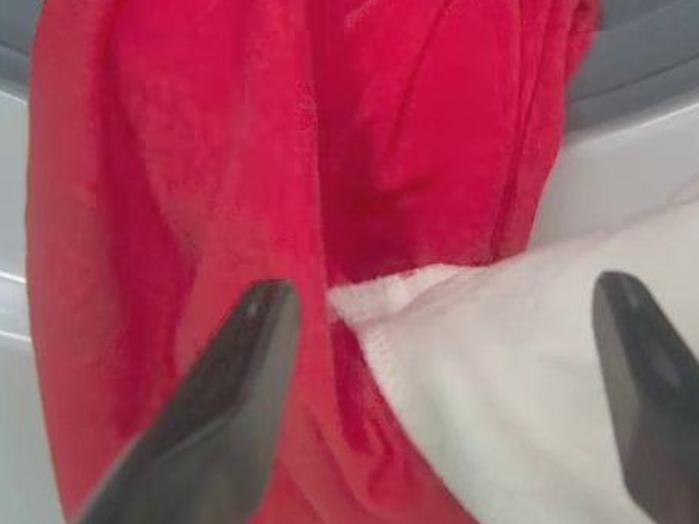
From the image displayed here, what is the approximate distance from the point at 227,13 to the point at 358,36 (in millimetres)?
27

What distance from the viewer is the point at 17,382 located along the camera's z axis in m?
0.239

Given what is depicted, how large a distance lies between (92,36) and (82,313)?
59 mm

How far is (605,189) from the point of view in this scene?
7.53 inches

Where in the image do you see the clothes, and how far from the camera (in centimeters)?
(256,101), 13.8 centimeters

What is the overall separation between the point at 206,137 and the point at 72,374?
0.207 feet

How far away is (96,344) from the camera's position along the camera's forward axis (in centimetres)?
17.3

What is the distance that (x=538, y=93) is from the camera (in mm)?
161

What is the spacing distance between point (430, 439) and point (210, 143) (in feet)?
0.241

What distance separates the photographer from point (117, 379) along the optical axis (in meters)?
0.175

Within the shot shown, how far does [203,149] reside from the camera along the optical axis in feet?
0.516

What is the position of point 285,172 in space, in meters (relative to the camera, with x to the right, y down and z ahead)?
(-0.011, -0.016, 0.135)

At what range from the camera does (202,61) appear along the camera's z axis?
6.14 inches

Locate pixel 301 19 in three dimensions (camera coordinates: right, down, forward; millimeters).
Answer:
(-9, -45, 141)

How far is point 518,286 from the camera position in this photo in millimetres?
133
